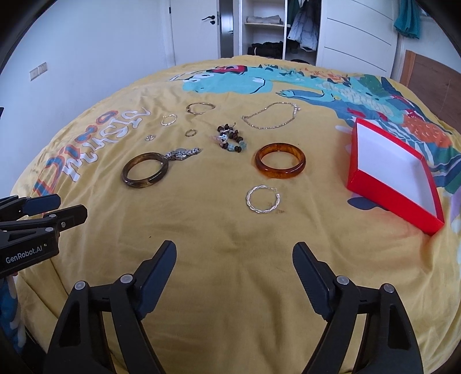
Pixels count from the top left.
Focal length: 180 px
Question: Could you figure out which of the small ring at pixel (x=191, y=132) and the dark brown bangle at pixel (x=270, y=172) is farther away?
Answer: The small ring.

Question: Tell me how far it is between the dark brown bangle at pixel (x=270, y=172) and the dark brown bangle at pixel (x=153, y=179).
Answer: 16.0 centimeters.

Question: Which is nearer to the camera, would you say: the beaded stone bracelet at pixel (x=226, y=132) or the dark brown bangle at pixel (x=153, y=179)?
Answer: The dark brown bangle.

